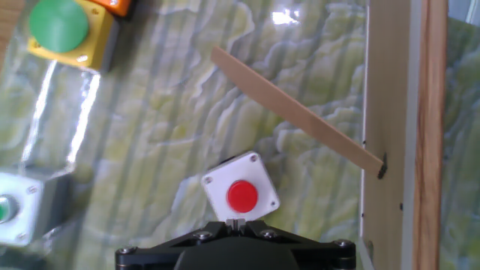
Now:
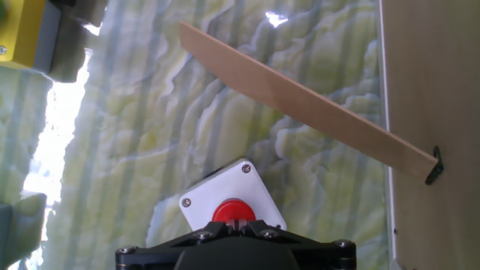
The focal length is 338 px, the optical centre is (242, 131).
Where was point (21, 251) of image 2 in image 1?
[75, 211]
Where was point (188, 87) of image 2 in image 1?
[213, 92]
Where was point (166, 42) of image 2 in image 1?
[199, 55]
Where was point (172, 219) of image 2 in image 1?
[193, 193]
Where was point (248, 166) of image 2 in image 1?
[255, 157]
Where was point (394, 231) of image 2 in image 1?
[362, 215]
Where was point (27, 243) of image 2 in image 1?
[80, 204]
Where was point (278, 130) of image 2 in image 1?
[280, 130]
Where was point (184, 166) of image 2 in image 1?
[205, 153]
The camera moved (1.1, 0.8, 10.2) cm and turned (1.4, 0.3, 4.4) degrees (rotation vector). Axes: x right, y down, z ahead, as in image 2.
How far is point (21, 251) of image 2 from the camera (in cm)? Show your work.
Match in image 1: (75, 211)
Lens distortion: small
With the camera's turn undone = (75, 211) rotated by (-1.4, -0.3, -4.4) degrees = (79, 233)
Disparity in x = 79 - 21 = 58 px
Pixels from centre = 79 - 242 = -163 px
Depth = (focal length * move right - pixels from centre * move ahead) / disparity = (338 * 1.1 - (-163) * 10.2) / 58 = (371.8 - (-1662.6)) / 58 = 2034.4 / 58 = 35.1 cm
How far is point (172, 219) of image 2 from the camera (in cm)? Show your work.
Match in image 1: (193, 193)
Lens distortion: small
With the camera's turn undone = (193, 193) rotated by (-1.4, -0.3, -4.4) degrees = (196, 205)
Disparity in x = 196 - 172 = 24 px
Pixels from centre = 196 - 242 = -46 px
Depth = (focal length * move right - pixels from centre * move ahead) / disparity = (338 * 1.1 - (-46) * 10.2) / 24 = (371.8 - (-469.2)) / 24 = 841 / 24 = 35.0 cm
